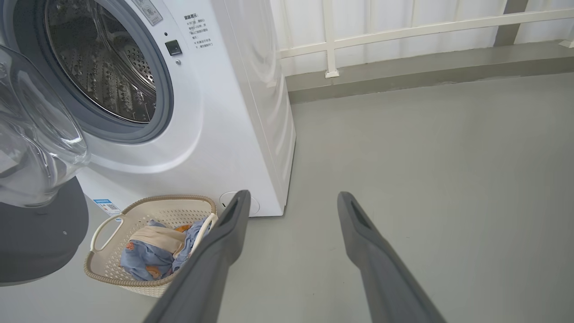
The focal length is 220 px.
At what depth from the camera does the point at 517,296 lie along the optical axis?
0.357 m

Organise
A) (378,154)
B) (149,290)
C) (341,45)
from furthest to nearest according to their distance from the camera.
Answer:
(341,45)
(378,154)
(149,290)

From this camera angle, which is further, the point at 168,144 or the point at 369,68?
the point at 369,68

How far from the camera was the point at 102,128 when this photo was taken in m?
0.492

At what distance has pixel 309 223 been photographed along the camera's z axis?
57.4 cm

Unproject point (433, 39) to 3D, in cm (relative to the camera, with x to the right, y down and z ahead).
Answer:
(72.2, -59.3, 105.7)

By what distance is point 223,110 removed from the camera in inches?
15.86

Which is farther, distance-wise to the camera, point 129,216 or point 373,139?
point 373,139

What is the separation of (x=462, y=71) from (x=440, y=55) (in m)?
0.173

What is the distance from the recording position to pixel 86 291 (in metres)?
0.554

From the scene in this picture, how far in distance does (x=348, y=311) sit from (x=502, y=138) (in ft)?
2.274

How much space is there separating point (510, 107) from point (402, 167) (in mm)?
516

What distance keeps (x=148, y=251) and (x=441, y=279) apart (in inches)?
23.84

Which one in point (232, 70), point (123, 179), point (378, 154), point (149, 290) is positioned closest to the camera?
point (232, 70)

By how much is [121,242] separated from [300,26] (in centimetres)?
108.6

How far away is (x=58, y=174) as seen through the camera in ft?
1.058

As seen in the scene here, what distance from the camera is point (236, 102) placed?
15.35 inches

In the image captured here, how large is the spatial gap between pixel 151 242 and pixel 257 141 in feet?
1.093

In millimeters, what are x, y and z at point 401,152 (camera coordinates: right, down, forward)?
(367, -25, 704)

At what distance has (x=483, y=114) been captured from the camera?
2.504 feet

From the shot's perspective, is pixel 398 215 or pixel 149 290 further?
pixel 398 215

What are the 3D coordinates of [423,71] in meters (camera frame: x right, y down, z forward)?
(0.616, -0.402, 0.981)

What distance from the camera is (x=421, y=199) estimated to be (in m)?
0.555
